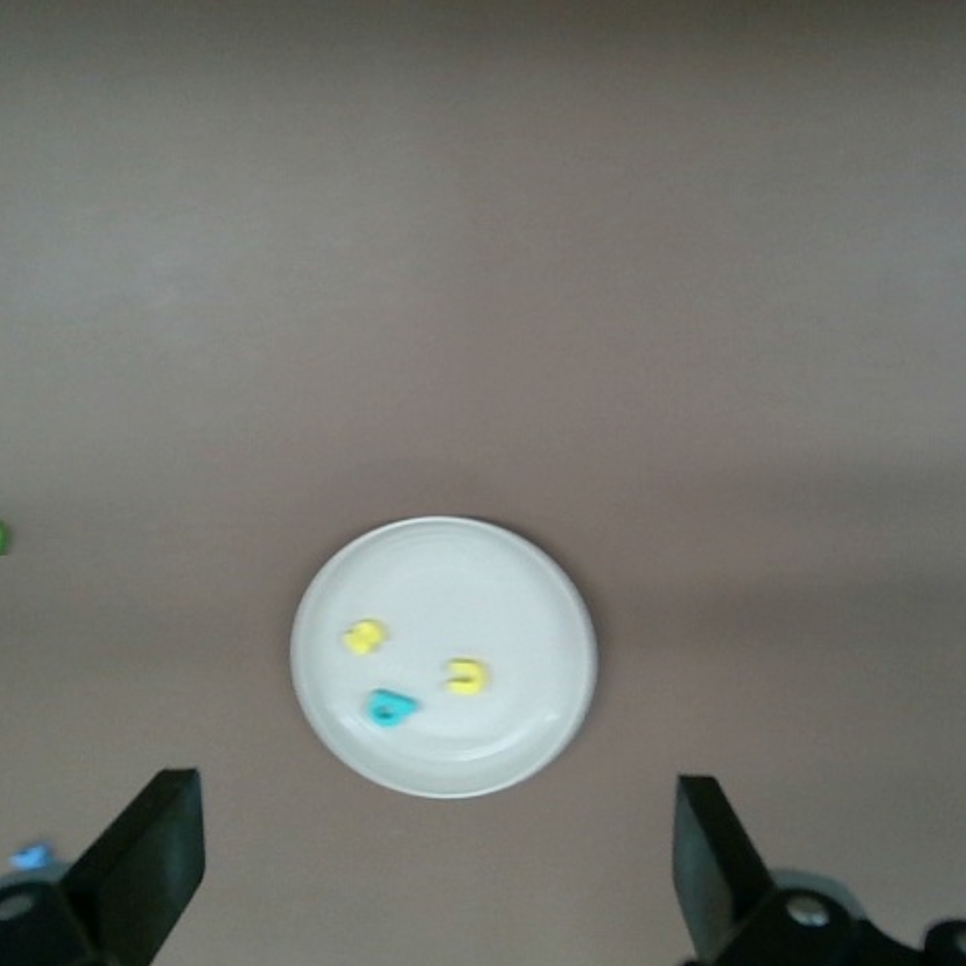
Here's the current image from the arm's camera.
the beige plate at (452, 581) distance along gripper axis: 38 cm
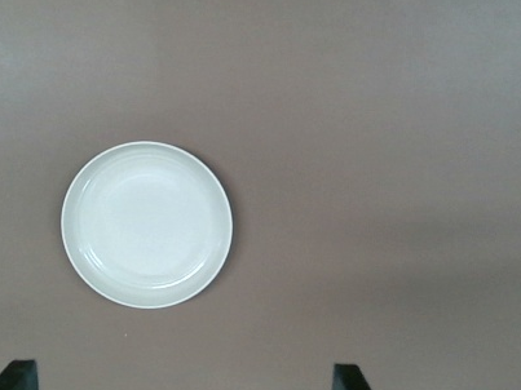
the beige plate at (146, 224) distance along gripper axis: 44 cm
